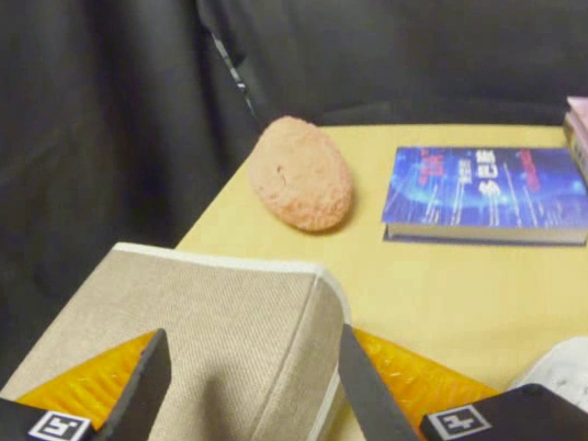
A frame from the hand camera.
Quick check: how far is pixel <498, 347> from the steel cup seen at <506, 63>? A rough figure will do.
no steel cup in view
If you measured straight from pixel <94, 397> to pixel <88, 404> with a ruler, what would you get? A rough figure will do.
4mm
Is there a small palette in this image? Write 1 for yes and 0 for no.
0
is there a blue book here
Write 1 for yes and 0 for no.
1
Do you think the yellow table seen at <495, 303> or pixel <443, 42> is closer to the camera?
the yellow table seen at <495, 303>
